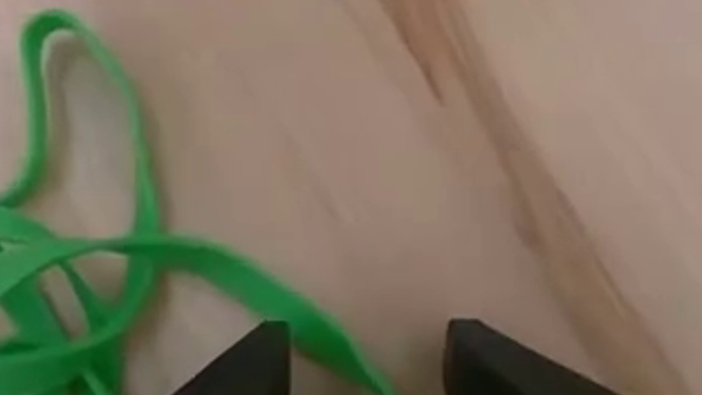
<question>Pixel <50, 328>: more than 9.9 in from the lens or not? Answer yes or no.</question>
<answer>no</answer>
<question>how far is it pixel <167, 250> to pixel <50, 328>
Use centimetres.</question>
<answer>The distance is about 2.2 cm.</answer>
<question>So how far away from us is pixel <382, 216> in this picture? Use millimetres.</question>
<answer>The depth is 113 mm.</answer>
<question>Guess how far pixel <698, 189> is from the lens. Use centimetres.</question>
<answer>I'd say 11.3 cm.</answer>
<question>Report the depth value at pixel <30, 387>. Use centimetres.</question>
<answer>It's about 9.7 cm away.</answer>
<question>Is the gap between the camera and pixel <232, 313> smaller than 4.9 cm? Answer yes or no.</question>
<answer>no</answer>
